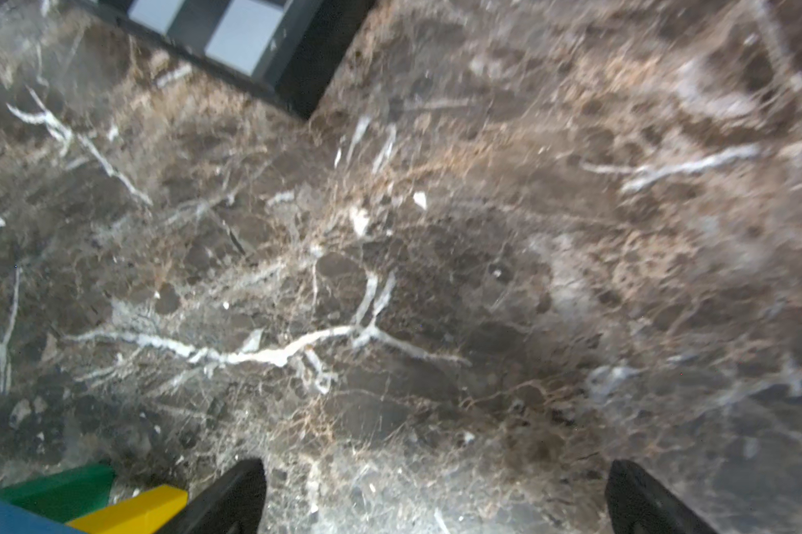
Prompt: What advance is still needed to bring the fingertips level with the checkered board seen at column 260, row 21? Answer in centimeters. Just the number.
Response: 13

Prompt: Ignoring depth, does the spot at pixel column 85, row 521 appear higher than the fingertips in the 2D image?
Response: no

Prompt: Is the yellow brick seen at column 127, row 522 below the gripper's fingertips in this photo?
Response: yes

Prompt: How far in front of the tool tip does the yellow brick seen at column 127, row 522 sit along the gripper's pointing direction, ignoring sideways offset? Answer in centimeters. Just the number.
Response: 2

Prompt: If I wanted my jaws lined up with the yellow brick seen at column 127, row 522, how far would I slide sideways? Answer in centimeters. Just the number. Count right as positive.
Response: -13

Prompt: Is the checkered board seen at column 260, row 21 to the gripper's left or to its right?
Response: left

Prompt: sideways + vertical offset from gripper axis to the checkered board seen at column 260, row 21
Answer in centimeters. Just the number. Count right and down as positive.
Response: [-8, -12]

